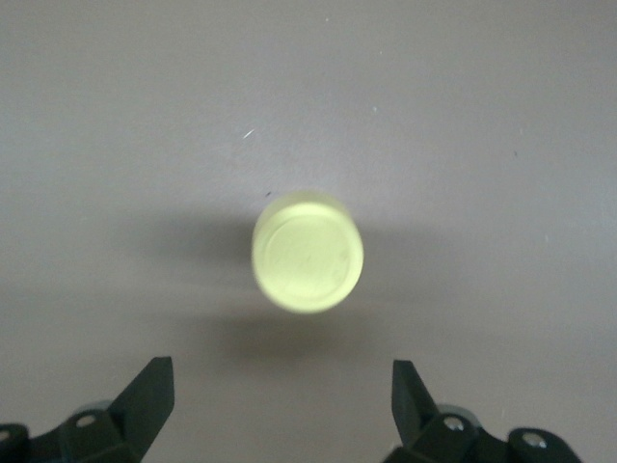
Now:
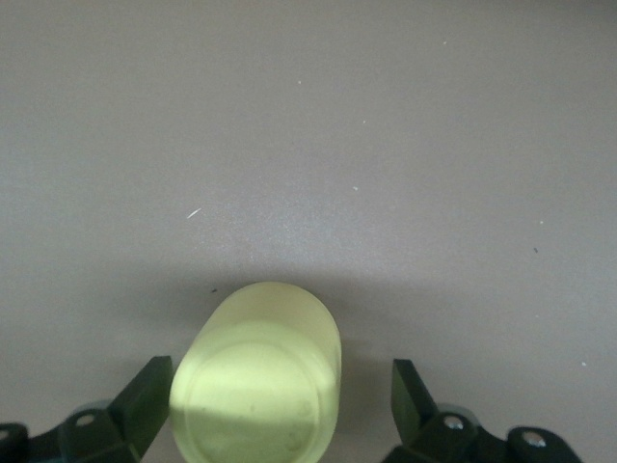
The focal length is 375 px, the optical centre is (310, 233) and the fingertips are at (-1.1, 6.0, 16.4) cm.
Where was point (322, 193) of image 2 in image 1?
[348, 113]
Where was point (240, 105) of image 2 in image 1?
[279, 42]
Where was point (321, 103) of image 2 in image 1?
[345, 37]
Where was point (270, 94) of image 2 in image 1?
[303, 30]
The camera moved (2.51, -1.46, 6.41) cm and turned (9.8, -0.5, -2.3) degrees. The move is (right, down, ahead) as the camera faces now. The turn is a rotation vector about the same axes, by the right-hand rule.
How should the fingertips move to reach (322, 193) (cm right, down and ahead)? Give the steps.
Same point in image 1: (348, 113)
Lens distortion: small
Without the rotation = (348, 113) rotated by (-9.8, 0.5, 2.3) degrees = (353, 182)
Disparity in x = 353 - 322 = 31 px
Pixels from centre = 353 - 310 = 43 px
Depth = (focal length · move right - pixels from centre · move ahead) / disparity = (375 · 2.51 - 43 · 6.41) / 31 = (941.25 - 275.63) / 31 = 665.62 / 31 = 21.5 cm
Right of the camera = (x - centre x) · depth / focal length = (322 - 310) · 21.5 / 375 = 0.7 cm
Down from the camera = (y - centre y) · depth / focal length = (193 - 233) · 21.5 / 375 = -2.3 cm
Offset = (right, down, depth) - fingertips = (0.7, -2.3, 21.5) - (-1.1, 6.0, 16.4) = (1.8, -8.3, 5.1) cm
Between the fingers? no
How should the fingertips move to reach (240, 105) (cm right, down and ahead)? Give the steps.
Same point in image 1: (279, 42)
Lens distortion: small
Without the rotation = (279, 42) rotated by (-9.8, 0.5, 2.3) degrees = (290, 116)
Disparity in x = 290 - 240 = 50 px
Pixels from centre = 290 - 310 = -20 px
Depth = (focal length · move right - pixels from centre · move ahead) / disparity = (375 · 2.51 - (-20) · 6.41) / 50 = (941.25 - (-128.2)) / 50 = 1069.45 / 50 = 21.4 cm
Right of the camera = (x - centre x) · depth / focal length = (240 - 310) · 21.4 / 375 = -4.0 cm
Down from the camera = (y - centre y) · depth / focal length = (105 - 233) · 21.4 / 375 = -7.3 cm
Offset = (right, down, depth) - fingertips = (-4.0, -7.3, 21.4) - (-1.1, 6.0, 16.4) = (-2.9, -13.3, 5.0) cm
Between the fingers? no
